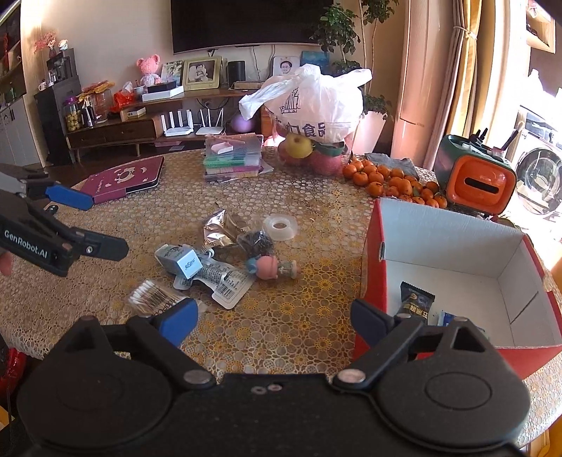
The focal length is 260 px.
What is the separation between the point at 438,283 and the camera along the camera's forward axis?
1.144 feet

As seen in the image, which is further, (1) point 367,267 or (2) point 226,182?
(2) point 226,182

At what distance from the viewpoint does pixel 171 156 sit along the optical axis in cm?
70.9

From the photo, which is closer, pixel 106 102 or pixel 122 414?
pixel 122 414

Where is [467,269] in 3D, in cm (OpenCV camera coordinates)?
(32.3, 5.0, 35.3)

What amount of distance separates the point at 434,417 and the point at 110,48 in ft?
9.10

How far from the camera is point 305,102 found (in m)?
0.47

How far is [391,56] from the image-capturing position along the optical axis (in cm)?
127.6

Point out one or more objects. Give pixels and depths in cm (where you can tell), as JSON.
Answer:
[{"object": "red box", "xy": [456, 291], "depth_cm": 33.3}, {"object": "clear tape roll", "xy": [280, 226]}, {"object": "dark snack pack", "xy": [415, 302], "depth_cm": 29.1}, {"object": "maroon tablet case", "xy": [123, 179], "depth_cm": 58.3}, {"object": "green-orange holder", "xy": [477, 175], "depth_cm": 43.3}, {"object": "small light-blue carton", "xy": [183, 264], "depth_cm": 32.6}]

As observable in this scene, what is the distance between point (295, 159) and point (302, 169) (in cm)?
4.1

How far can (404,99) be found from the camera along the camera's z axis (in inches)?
52.70

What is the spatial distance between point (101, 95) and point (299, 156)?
239.7cm

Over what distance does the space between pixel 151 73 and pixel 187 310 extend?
233.4cm

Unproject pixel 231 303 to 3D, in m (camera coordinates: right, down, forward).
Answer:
(-0.059, 0.083, 0.333)

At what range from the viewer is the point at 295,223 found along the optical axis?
0.45m

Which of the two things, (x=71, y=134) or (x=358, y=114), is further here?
(x=71, y=134)

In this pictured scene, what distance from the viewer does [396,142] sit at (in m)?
1.57

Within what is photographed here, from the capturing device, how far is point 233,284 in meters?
0.35
